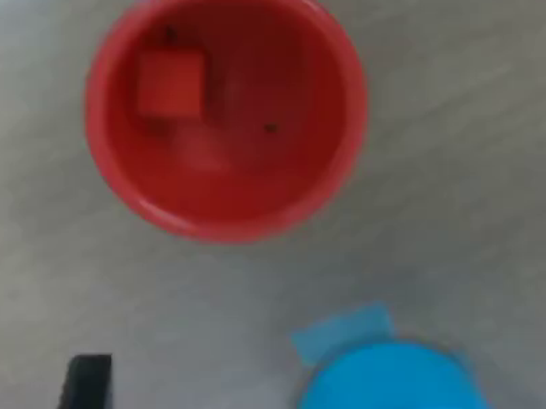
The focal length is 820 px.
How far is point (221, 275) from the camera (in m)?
0.37
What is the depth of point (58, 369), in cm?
38.0
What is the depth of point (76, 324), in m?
0.38
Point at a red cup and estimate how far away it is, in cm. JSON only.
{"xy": [236, 174], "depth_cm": 34.6}
